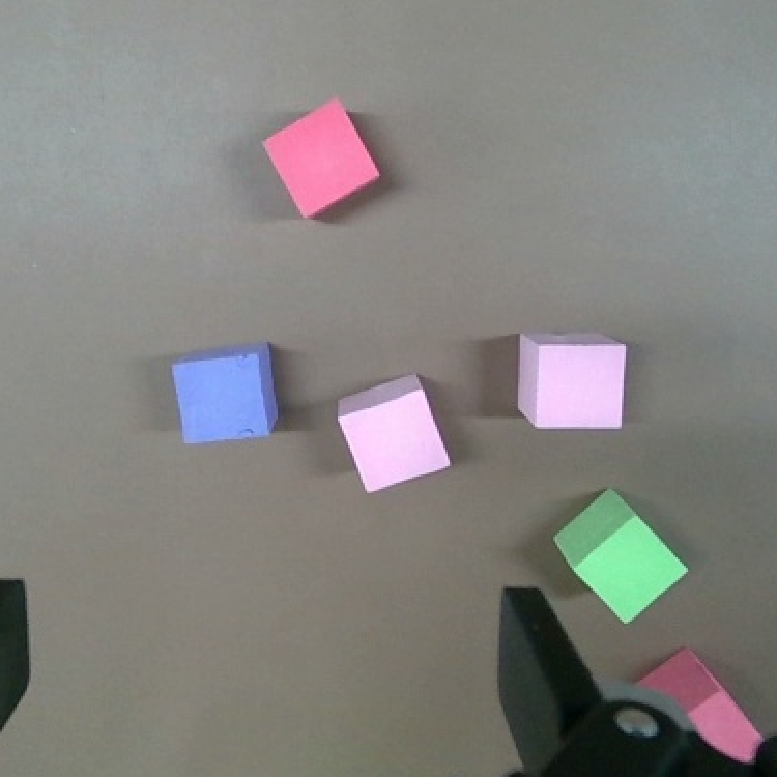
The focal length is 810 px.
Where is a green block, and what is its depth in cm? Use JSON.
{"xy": [610, 545], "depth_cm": 57.1}
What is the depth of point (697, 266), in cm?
60.1
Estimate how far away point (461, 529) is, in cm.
63.6
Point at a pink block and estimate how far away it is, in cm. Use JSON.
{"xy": [394, 440], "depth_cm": 56.8}
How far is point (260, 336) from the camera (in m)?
0.621
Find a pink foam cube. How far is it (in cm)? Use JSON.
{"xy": [684, 678], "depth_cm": 61.6}
